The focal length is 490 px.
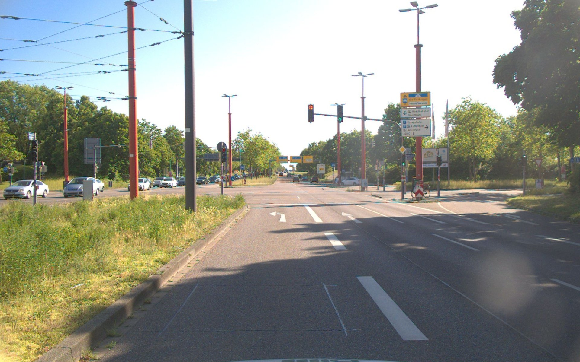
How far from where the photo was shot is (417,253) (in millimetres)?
10037

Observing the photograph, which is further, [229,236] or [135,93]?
[135,93]

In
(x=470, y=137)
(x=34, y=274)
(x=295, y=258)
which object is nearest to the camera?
(x=34, y=274)

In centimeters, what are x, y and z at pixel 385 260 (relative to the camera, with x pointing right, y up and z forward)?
(172, -148, 920)

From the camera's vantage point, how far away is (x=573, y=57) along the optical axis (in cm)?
2091

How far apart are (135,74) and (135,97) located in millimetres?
1109

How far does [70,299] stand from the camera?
555cm

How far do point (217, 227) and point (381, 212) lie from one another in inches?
403

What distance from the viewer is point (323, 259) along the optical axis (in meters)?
9.15

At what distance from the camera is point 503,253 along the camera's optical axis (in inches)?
395

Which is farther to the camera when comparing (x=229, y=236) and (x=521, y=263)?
(x=229, y=236)

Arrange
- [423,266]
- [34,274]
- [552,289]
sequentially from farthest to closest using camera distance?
[423,266] → [552,289] → [34,274]

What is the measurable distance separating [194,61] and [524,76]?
16353 mm

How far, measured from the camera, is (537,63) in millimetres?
21668

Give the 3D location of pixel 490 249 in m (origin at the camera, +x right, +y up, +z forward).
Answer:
(4.23, -1.48, 10.56)

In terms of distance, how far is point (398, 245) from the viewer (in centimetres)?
1126

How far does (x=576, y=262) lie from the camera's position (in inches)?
355

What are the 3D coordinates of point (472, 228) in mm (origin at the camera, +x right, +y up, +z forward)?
(5466, -1486, 15039)

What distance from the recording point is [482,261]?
910 cm

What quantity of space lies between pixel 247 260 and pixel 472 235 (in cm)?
723

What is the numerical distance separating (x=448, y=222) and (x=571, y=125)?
1272cm

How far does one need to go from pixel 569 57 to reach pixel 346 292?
19.2 metres

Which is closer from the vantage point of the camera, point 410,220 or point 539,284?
point 539,284
